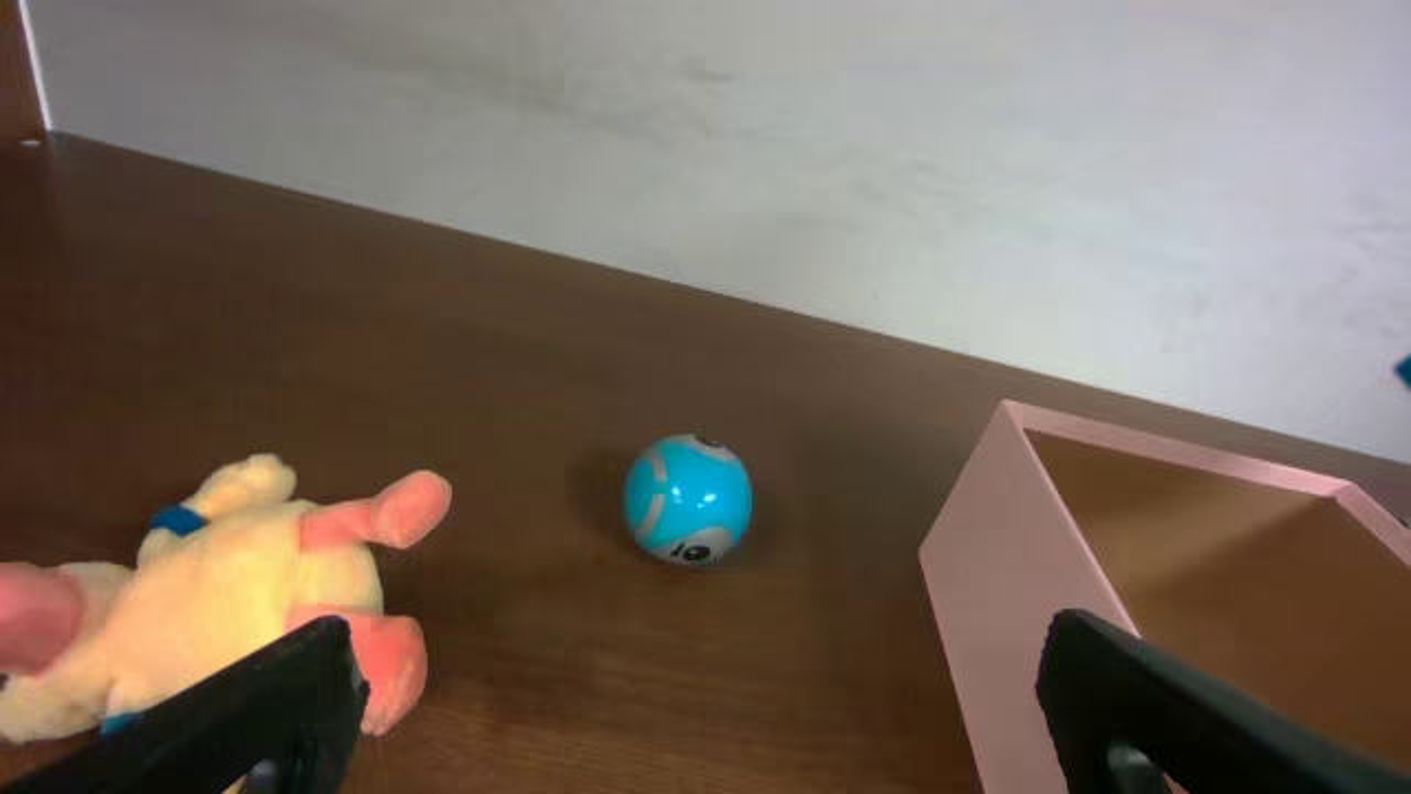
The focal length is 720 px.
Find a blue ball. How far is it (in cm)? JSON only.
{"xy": [688, 499], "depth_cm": 31.0}
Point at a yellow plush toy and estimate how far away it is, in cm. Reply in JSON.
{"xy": [120, 631], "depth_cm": 21.7}
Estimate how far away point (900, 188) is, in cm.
57.1
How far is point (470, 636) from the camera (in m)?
0.282
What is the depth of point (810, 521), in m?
0.394
